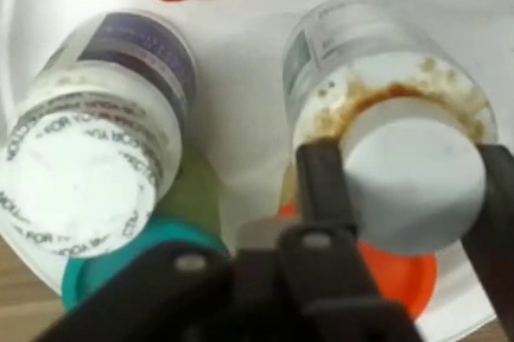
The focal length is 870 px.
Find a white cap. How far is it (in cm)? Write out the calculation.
Location: (416, 175)
Edge pixels: (400, 97), (430, 252)
Apparent size = √((430 − 400)² + (252 − 97)²) = 158 px
Physical size ≈ 2.9 cm
Distance from the camera = focal length × physical size ÷ apparent size = 870 × 2.9 ÷ 158 = 16.0 cm
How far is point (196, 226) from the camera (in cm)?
24.5
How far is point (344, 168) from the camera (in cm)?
15.6
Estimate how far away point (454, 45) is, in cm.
28.0
